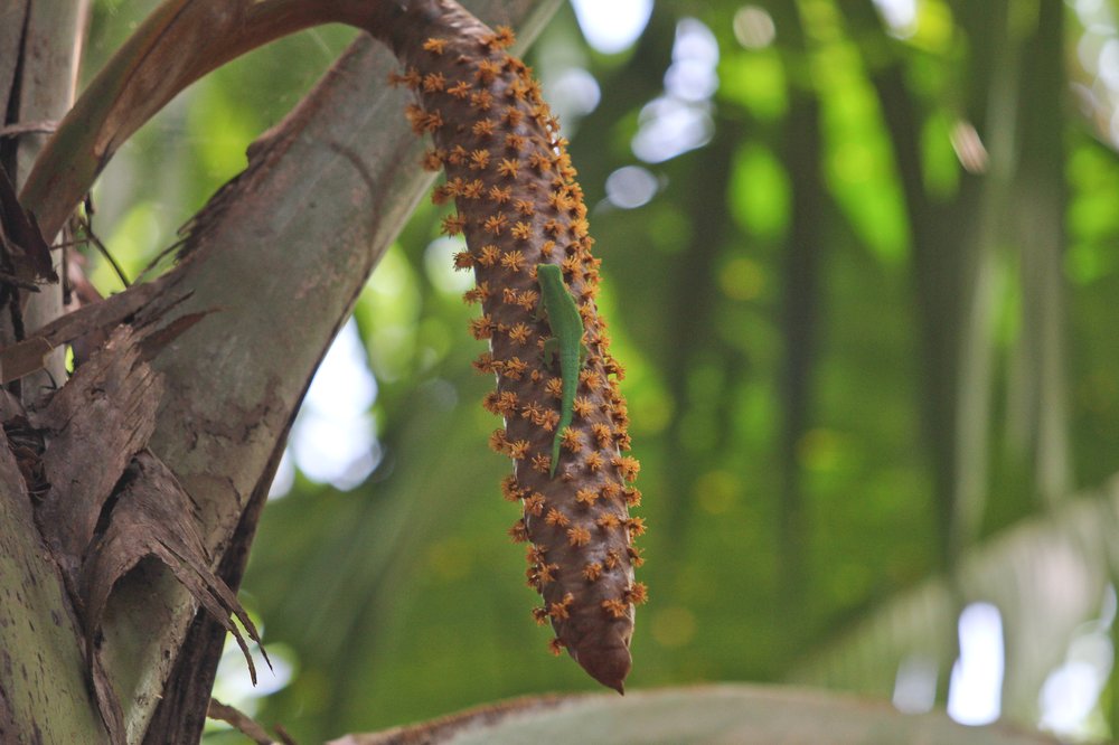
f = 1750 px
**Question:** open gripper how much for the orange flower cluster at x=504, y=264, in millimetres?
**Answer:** 78 millimetres

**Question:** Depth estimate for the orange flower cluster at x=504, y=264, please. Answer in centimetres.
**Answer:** 110.9 centimetres

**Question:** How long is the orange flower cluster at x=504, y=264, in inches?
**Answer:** 16.9 inches

